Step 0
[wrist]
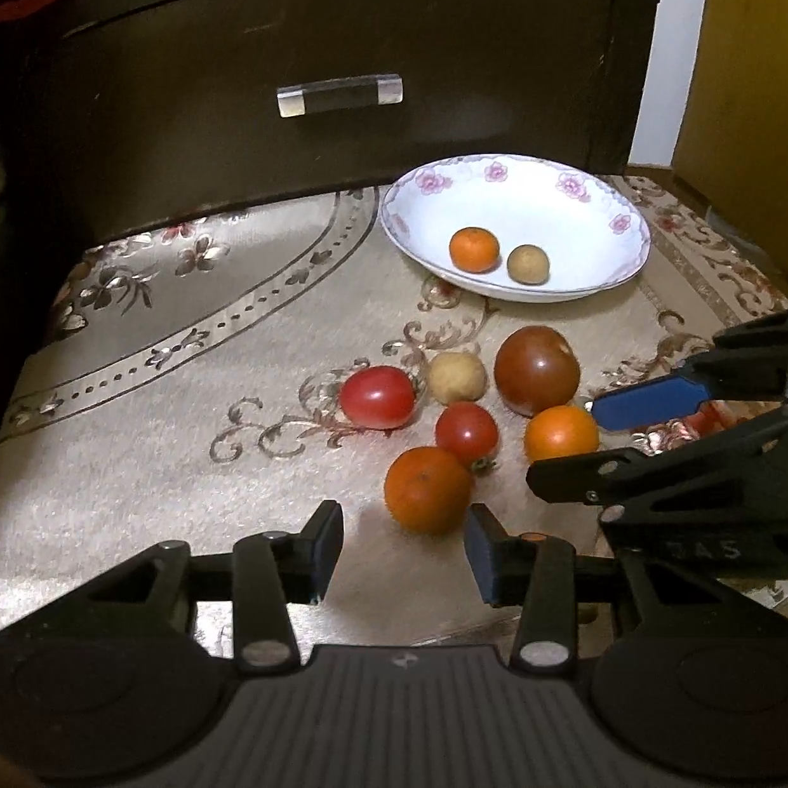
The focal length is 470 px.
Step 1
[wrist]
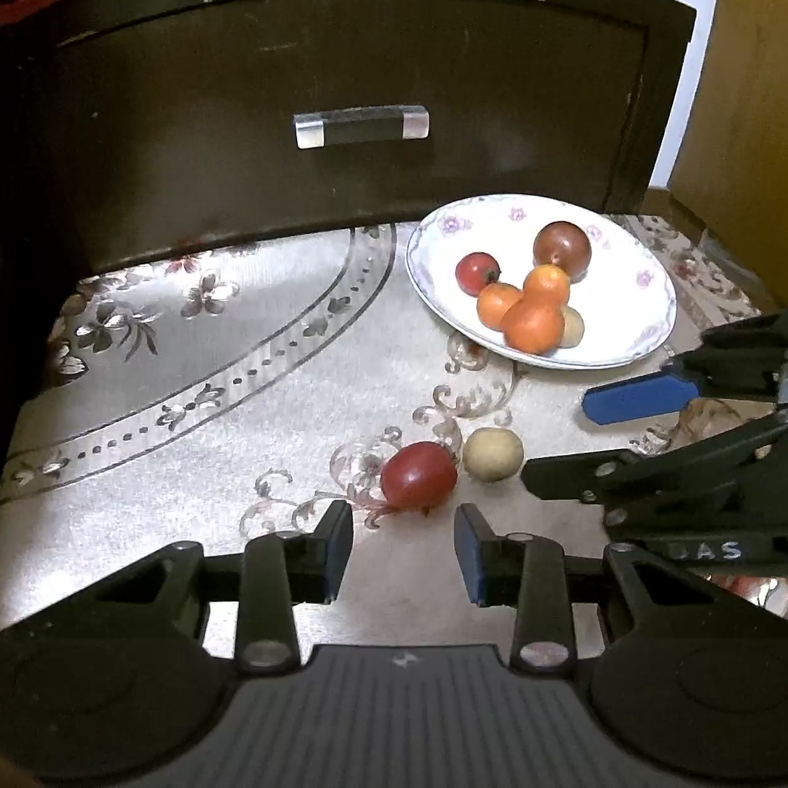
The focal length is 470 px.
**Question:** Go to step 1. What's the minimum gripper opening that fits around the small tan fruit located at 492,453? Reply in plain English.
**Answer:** The physical width of the small tan fruit located at 492,453 comes out to 1.2 in.

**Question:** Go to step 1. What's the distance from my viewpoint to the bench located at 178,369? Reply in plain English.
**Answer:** The distance between the lens and the bench located at 178,369 is 10.3 in.

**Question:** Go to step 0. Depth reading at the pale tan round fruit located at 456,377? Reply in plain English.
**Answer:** The picture puts the pale tan round fruit located at 456,377 at a depth of 8.5 in.

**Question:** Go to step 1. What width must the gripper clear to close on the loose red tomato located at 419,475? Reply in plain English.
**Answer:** The loose red tomato located at 419,475 is approximately 1.4 in in width.

